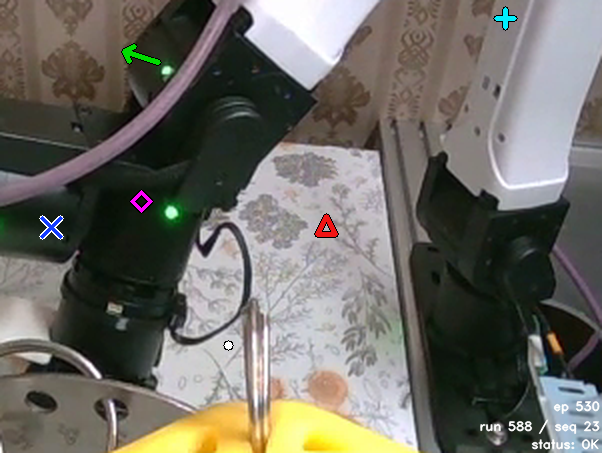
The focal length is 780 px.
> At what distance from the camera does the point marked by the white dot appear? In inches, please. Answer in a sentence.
The estimated depth of the point marked by the white dot from the camera is 22.0 inches.
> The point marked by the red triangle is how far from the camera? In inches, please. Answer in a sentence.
Relative to the camera, the point marked by the red triangle sits at a depth of 26.8 inches.
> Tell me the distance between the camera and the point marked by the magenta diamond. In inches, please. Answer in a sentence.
The z-distance from the camera to the point marked by the magenta diamond is 13.5 inches.
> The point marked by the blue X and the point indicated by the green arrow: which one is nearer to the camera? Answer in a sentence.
Of the point marked by the blue X and the point indicated by the green arrow, the lower depth value goes to the point marked by the blue X.
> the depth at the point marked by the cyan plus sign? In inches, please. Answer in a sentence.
The camera depth at the point marked by the cyan plus sign is 17.2 inches.
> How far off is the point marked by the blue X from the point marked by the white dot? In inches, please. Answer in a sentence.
A straight line from the point marked by the white dot to the point marked by the blue X would be 9.7 inches long.
